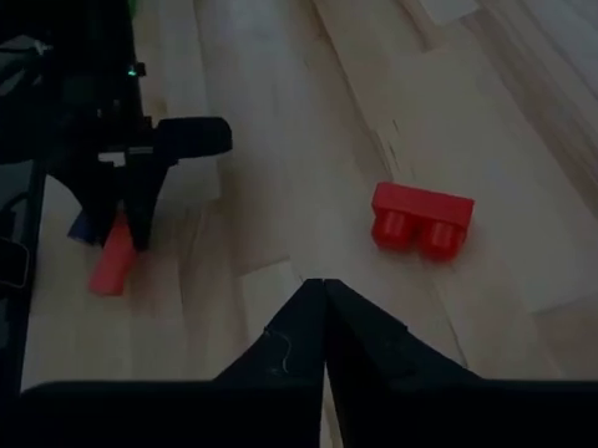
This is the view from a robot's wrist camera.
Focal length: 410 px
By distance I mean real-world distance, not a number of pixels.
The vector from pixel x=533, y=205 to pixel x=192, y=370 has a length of 0.266 m.
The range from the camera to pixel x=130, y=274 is 0.345 m.
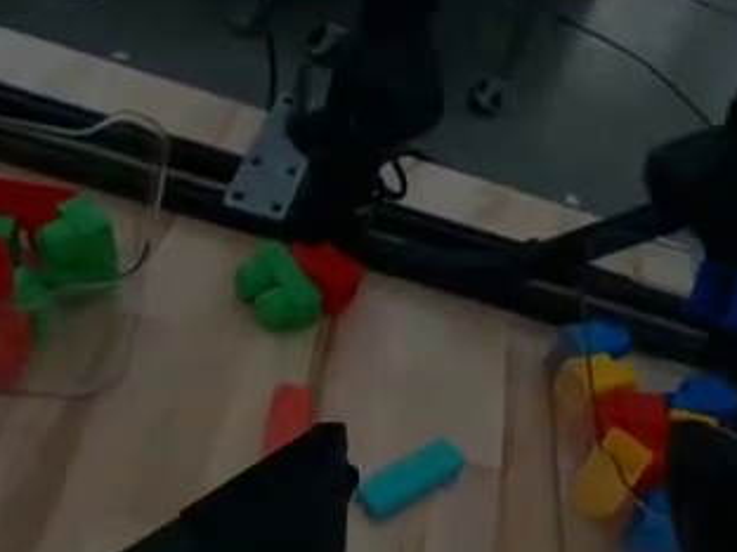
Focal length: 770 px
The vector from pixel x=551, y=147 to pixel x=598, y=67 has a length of 0.867 m.
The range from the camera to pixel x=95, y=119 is 0.671 m.
